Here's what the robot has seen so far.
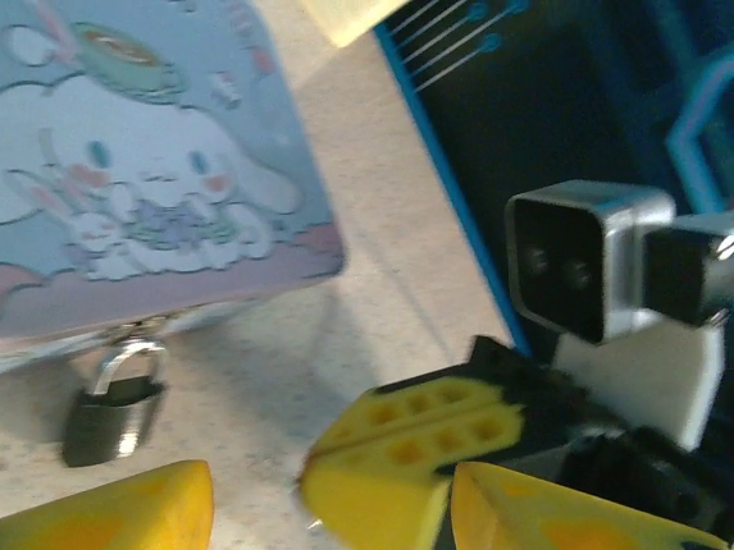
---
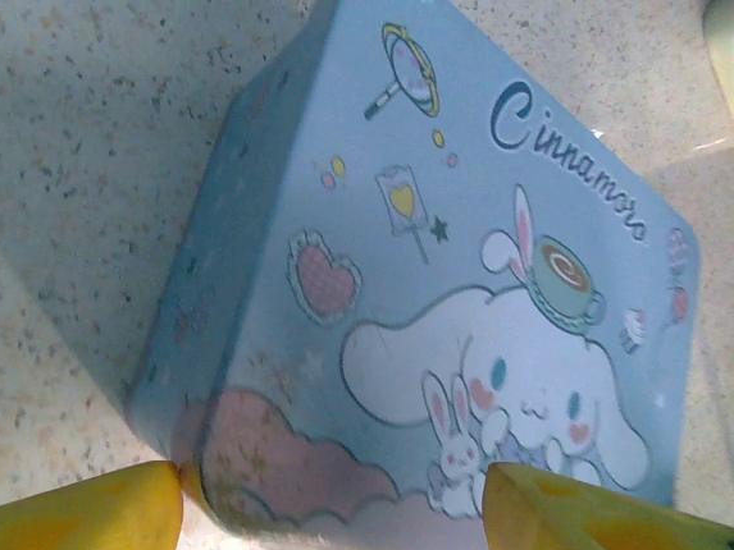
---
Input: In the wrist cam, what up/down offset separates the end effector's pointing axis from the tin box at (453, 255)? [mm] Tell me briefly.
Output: 29 millimeters up in the wrist view.
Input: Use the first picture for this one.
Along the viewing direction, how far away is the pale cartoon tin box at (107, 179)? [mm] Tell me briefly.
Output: 134 millimeters from the camera.
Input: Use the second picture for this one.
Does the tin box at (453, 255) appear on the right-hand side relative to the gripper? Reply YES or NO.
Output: YES
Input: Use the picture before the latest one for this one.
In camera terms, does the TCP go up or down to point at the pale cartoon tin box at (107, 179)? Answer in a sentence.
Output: The gripper should go up.
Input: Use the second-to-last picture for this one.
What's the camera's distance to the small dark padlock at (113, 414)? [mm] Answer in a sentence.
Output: It's 163 millimeters away.
